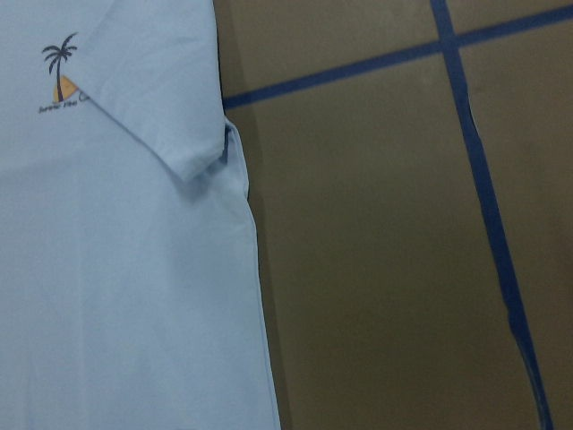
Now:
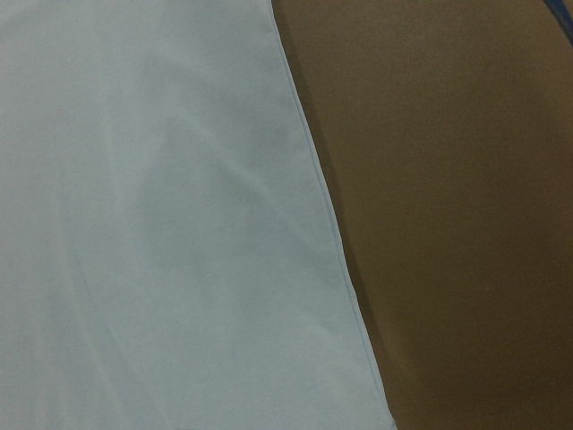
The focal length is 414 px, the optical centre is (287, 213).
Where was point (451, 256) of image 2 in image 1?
out of view
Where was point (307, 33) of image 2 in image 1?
[289, 297]
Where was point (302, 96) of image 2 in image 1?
[275, 365]
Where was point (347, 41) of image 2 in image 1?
[327, 320]
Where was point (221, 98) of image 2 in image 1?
[196, 341]
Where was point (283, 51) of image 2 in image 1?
[263, 309]
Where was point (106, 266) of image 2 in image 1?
out of view
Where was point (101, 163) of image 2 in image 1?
[69, 373]
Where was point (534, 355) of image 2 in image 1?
out of view
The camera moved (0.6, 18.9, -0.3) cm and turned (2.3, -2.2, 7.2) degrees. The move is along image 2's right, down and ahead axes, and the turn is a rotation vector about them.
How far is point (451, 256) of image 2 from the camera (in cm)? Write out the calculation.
Match in image 1: out of view, so can't triangulate
Depth ≈ 23.0 cm
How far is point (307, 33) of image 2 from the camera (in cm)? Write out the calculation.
Match in image 1: (289, 297)
Lens distortion: small
Corrected for the turn = (289, 297) rotated by (-2.3, 2.2, -7.2) degrees = (317, 313)
Shift in y = 313 - 33 = 280 px
Pixels from centre = 313 - 213 = 100 px
Depth = (focal length × move down - pixels from centre × move ahead) / shift = (414 × 18.9 - 100 × (-0.3)) / 280 = (7824.6 - (-30)) / 280 = 7854.6 / 280 = 28.1 cm
